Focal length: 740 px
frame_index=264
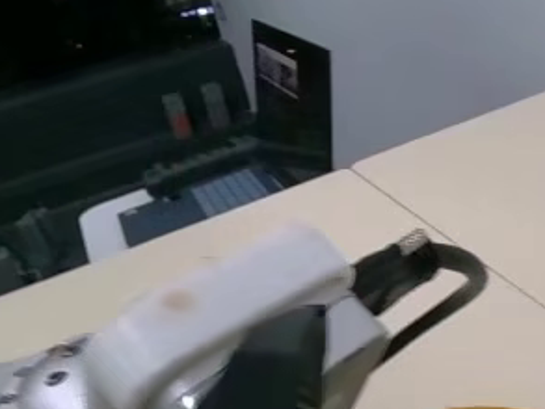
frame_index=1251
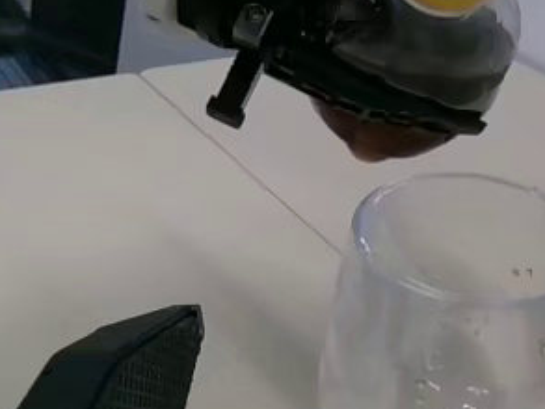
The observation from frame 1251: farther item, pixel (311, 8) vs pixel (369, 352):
pixel (311, 8)
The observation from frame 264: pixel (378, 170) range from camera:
71 centimeters
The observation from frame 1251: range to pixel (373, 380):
17 centimeters
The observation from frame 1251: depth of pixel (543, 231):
18 centimeters
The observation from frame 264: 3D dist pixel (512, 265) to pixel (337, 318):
39 centimeters
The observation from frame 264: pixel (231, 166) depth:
123 centimeters
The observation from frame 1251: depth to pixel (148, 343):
9 centimeters
